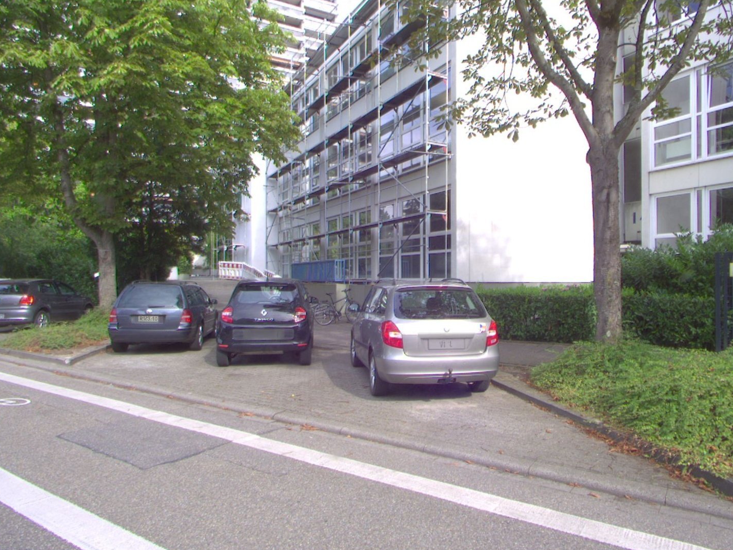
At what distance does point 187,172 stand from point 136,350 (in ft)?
32.1

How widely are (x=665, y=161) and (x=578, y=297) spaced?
967 cm

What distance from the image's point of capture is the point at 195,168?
1831 centimetres

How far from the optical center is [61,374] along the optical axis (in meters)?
8.83

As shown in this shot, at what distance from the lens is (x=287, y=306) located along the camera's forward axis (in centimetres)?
910

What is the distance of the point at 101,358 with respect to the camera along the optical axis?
32.7 feet

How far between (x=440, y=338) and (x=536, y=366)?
339 centimetres

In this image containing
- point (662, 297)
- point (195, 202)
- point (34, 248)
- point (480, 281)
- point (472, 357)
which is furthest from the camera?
point (34, 248)

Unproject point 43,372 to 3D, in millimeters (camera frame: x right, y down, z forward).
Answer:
(-5342, 1556, 8925)

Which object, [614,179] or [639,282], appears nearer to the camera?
[614,179]

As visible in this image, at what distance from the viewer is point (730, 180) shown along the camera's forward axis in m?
14.2

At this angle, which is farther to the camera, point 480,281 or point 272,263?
point 272,263

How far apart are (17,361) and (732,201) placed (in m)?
22.2

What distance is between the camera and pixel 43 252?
2783cm

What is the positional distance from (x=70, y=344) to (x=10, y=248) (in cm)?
2267

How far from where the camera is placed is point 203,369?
8.96 m

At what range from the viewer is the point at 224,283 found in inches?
1126

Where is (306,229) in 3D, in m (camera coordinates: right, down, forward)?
(-3.06, -2.30, 26.84)

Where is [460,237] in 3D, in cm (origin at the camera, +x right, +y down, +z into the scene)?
(291, -110, 1517)

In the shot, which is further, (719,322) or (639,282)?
(639,282)

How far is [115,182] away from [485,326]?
36.0 ft

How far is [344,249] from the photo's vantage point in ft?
83.6

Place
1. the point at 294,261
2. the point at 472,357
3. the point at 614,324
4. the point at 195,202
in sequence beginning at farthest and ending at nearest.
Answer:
the point at 294,261, the point at 195,202, the point at 614,324, the point at 472,357
